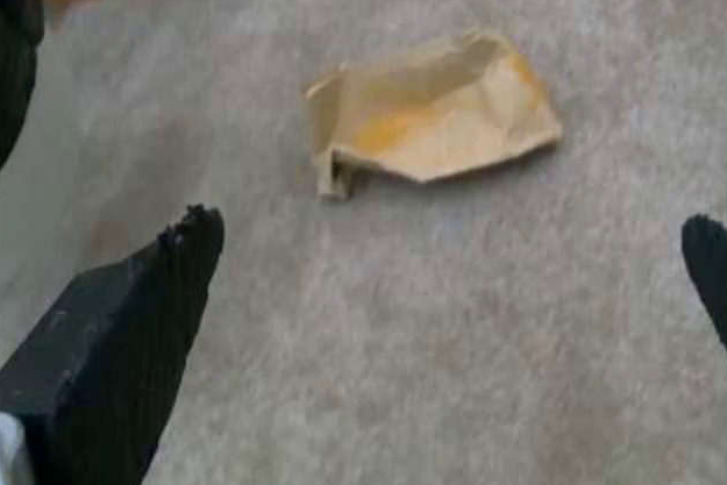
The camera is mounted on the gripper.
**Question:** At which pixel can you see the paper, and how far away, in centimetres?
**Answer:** [429, 115], 38 cm

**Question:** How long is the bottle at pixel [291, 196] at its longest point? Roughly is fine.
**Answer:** Not in view.

